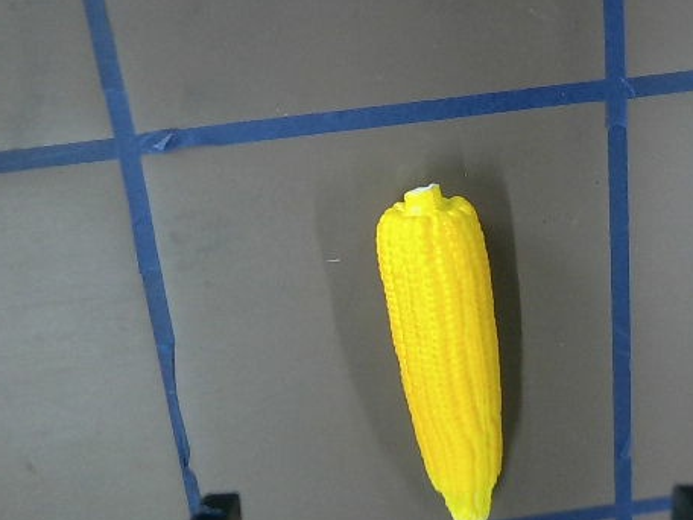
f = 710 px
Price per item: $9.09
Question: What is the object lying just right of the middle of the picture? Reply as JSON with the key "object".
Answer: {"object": "toy ear of corn"}

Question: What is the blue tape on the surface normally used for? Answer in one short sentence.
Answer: It is normally used for masking or marking off areas on a surface.

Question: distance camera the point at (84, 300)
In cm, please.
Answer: 36.4

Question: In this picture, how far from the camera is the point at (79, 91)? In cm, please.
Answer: 33.4

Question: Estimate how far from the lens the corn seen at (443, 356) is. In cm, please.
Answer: 32.5

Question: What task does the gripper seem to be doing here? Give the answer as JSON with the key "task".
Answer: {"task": "positioned above a yellow item, possibly to pick it up"}

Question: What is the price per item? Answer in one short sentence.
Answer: The price per item is $9.09.

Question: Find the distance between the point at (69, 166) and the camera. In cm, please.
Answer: 34.4

